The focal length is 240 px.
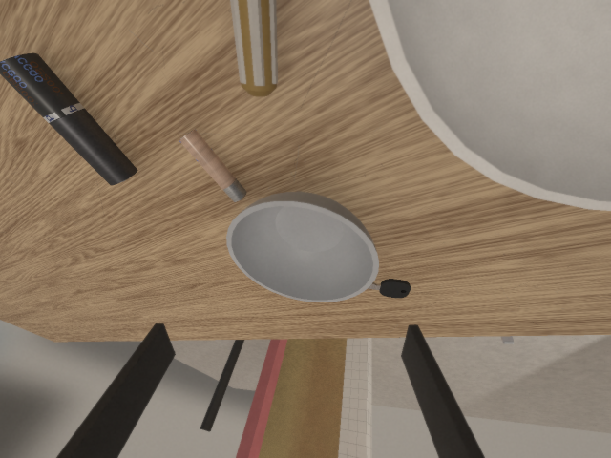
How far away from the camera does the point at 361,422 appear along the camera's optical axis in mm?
1197

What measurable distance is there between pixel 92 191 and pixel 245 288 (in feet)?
0.490

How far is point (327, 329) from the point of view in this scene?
270 mm

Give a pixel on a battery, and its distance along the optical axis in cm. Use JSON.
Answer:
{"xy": [213, 165], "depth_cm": 13.1}

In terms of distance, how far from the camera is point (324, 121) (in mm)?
112

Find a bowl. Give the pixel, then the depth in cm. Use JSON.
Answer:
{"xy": [304, 247], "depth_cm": 17.2}

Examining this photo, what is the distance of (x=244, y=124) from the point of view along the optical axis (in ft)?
0.396

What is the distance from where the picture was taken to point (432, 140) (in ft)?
0.355

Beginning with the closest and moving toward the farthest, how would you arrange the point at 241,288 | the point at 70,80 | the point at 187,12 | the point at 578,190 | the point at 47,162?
the point at 578,190 < the point at 187,12 < the point at 70,80 < the point at 47,162 < the point at 241,288

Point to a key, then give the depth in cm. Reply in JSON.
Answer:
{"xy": [392, 288], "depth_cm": 18.7}

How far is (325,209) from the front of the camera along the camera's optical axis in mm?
107

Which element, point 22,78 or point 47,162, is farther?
point 47,162

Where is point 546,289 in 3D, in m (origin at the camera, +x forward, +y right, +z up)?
(0.159, 0.162, -0.041)

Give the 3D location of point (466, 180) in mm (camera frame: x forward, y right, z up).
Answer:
(118, 80, 24)

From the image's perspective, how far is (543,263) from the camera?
0.144 metres

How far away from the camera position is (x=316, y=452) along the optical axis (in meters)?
1.346

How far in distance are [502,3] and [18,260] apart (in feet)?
1.680

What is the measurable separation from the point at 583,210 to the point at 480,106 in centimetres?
9.8

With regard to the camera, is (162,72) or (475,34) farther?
(162,72)

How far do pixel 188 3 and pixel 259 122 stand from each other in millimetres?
49
